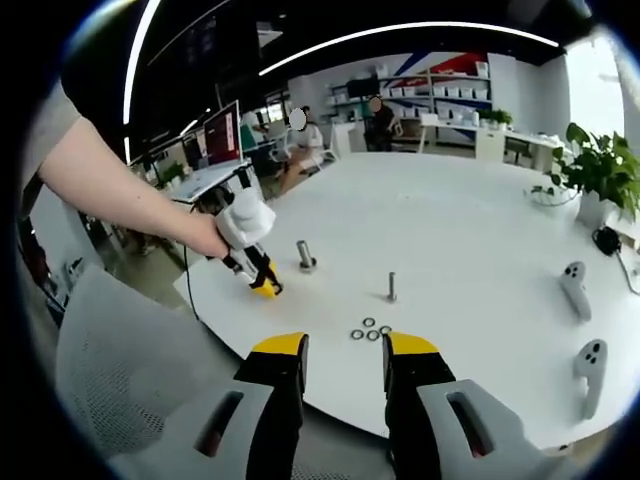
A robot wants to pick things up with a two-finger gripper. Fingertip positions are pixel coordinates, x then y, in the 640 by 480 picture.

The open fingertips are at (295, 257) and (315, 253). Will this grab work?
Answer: Yes

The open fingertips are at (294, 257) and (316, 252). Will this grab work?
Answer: Yes

